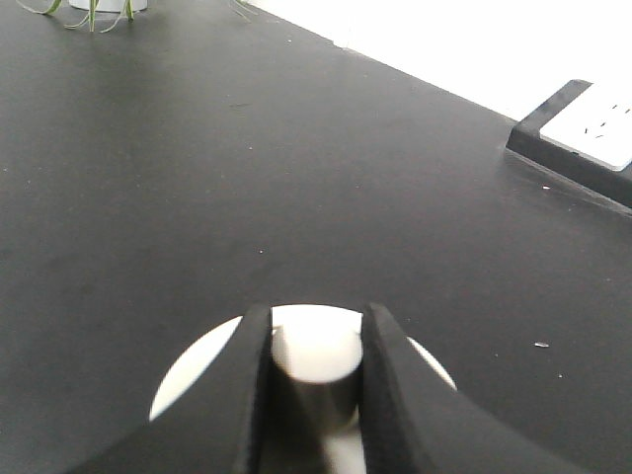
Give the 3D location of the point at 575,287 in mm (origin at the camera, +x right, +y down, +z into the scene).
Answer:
(172, 44, 322)

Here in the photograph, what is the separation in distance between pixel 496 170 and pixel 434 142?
75mm

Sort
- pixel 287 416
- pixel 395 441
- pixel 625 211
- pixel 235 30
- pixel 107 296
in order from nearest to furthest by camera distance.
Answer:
pixel 395 441, pixel 287 416, pixel 107 296, pixel 625 211, pixel 235 30

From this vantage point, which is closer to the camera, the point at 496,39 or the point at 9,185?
the point at 9,185

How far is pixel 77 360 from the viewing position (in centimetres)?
23.6

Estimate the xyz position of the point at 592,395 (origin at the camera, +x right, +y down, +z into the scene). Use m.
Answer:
(0.141, 0.088, 0.247)

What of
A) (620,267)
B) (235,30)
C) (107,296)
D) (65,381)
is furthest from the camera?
(235,30)

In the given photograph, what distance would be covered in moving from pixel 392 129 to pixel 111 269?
0.345m

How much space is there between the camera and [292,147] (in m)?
0.472

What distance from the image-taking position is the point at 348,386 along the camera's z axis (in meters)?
0.111

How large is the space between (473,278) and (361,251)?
0.076 metres

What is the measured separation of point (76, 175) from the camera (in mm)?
387

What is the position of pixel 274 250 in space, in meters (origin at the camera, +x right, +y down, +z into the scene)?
(-0.028, 0.019, 0.327)

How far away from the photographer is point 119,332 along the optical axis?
254 mm

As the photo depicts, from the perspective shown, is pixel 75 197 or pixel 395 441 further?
pixel 75 197

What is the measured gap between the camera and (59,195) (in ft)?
1.185

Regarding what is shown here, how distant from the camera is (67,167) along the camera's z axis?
0.398m

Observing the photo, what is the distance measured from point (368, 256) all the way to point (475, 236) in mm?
91

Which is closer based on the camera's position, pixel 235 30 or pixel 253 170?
pixel 253 170

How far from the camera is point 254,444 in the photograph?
8.0 centimetres

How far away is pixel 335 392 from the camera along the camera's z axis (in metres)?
0.110

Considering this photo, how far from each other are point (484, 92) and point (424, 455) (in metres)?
0.635

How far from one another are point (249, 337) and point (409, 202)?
31.4 centimetres
